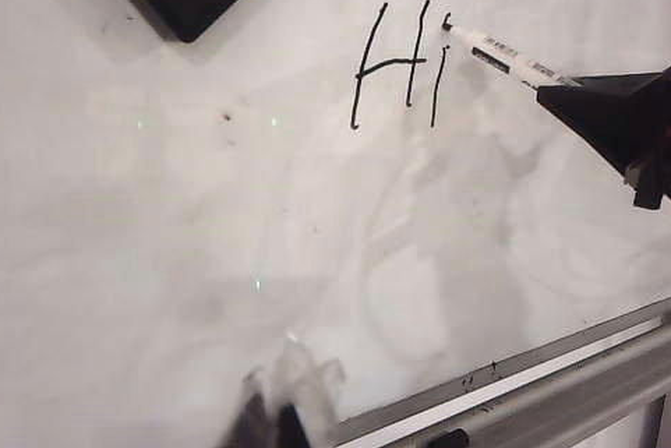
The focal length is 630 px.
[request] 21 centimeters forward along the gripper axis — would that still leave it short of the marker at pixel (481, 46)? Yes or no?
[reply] Yes
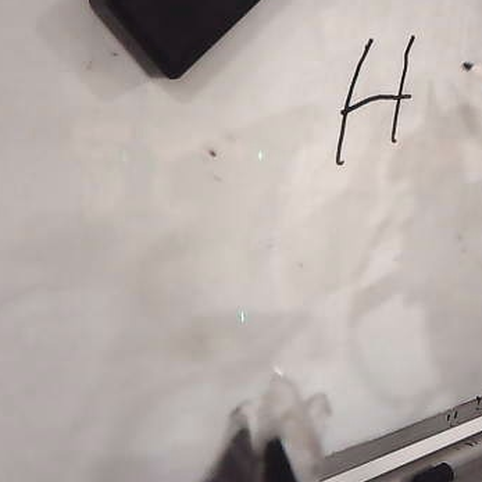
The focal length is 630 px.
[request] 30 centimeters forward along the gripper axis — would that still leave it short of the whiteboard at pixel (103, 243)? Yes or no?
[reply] No
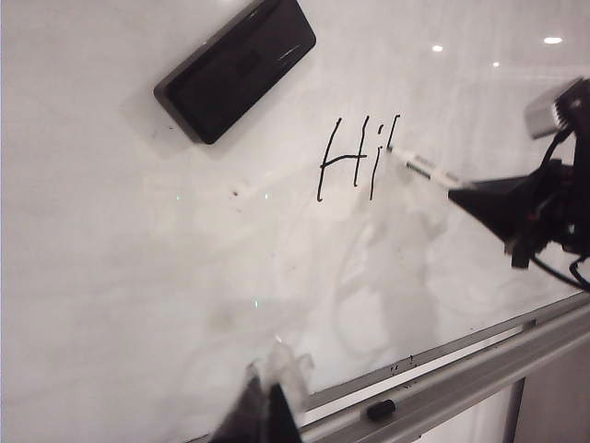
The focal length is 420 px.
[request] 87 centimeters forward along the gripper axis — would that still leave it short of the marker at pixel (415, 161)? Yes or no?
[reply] No
